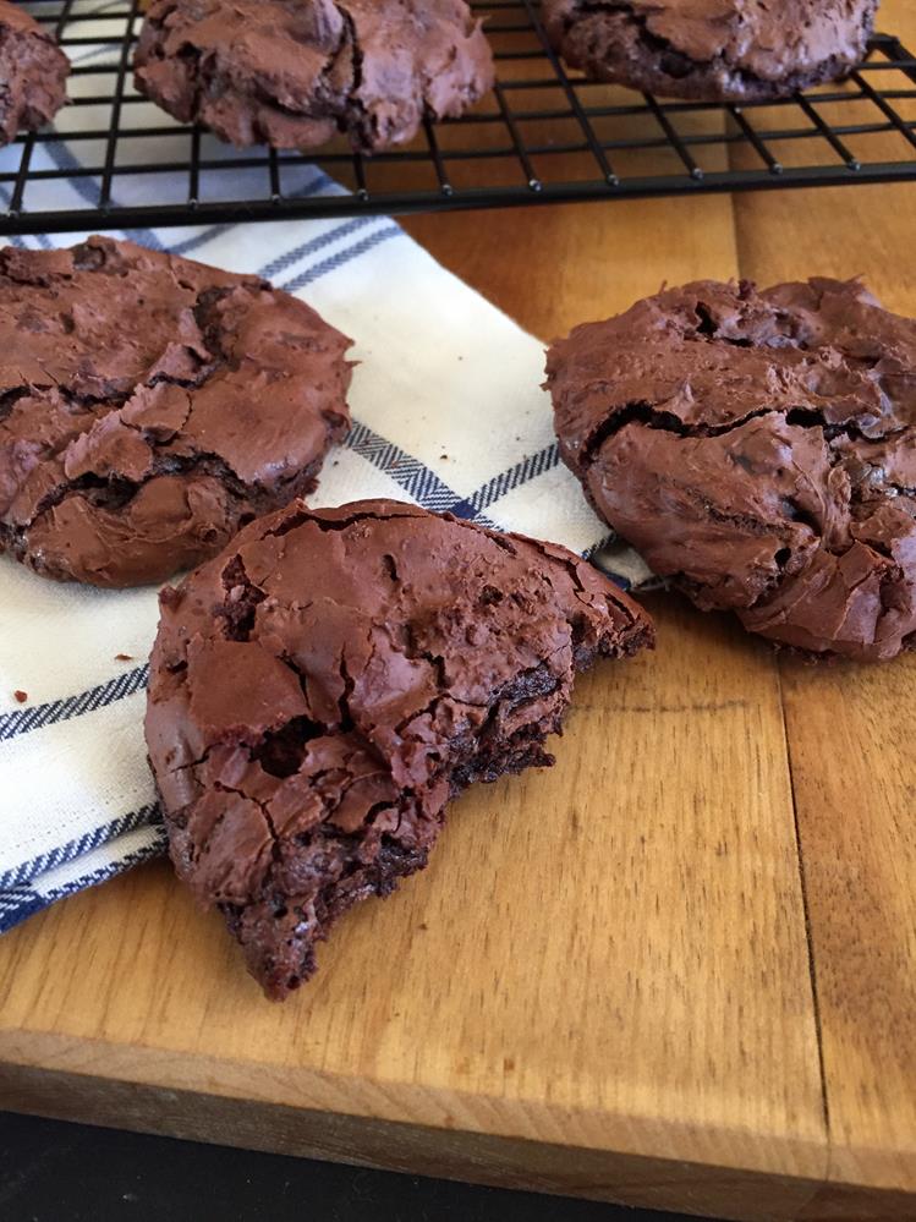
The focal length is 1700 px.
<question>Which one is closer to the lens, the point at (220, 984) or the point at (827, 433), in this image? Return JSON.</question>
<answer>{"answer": "point at (220, 984)"}</answer>
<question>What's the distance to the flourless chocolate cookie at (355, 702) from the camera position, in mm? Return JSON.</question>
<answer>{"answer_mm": 266}</answer>
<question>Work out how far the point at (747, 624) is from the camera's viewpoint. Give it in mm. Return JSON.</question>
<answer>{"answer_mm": 303}</answer>
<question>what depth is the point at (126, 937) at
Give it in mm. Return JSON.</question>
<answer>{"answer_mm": 271}</answer>
